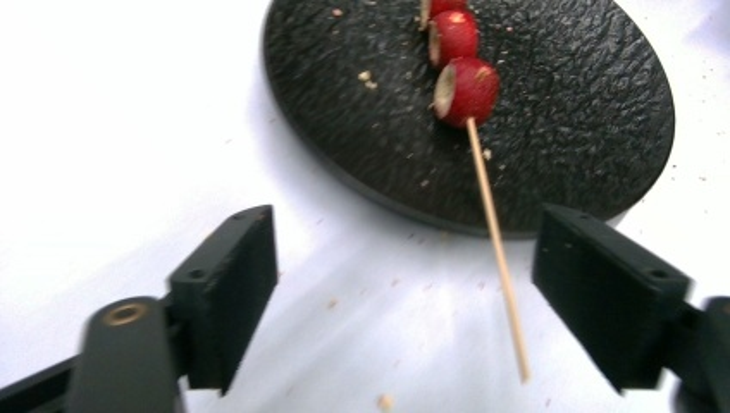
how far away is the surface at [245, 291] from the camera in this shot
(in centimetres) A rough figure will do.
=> 8
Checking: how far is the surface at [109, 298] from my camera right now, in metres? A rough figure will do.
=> 0.14
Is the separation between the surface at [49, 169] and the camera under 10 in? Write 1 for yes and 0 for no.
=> 1
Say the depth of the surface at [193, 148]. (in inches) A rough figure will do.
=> 7
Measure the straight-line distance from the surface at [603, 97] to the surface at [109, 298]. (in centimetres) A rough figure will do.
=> 25
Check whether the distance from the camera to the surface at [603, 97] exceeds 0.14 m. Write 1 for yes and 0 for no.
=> 1
